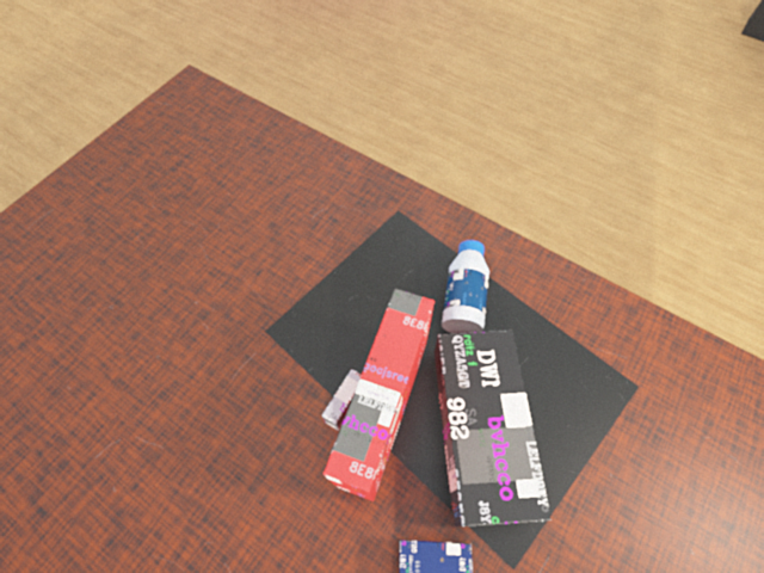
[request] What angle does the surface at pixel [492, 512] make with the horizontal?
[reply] 0 degrees
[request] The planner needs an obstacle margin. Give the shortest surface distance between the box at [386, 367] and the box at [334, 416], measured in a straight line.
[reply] 0.4 inches
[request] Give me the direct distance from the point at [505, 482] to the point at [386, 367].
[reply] 6.0 inches
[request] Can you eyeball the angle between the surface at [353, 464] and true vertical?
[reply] 90 degrees
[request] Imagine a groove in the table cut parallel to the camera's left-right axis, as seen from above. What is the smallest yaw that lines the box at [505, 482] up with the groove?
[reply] 86 degrees
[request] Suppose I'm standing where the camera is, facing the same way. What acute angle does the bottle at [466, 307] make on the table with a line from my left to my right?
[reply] 80 degrees
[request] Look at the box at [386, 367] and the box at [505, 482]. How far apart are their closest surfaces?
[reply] 0.4 inches
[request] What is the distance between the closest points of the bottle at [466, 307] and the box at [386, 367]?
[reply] 1.0 inches
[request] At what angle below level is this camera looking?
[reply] 63 degrees
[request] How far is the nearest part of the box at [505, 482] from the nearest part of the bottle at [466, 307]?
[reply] 0.5 inches
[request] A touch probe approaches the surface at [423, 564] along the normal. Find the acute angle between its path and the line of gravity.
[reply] 0 degrees
